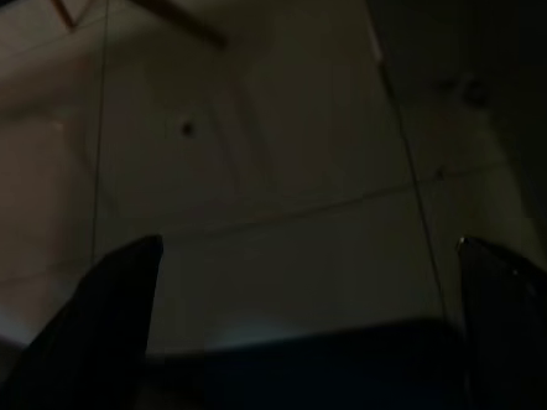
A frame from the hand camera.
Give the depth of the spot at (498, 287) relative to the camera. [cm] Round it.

9cm.

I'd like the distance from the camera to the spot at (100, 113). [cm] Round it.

98cm.

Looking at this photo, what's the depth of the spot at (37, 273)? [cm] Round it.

87cm.

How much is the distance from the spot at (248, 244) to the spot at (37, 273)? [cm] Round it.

38cm.

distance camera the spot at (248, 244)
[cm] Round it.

78cm.

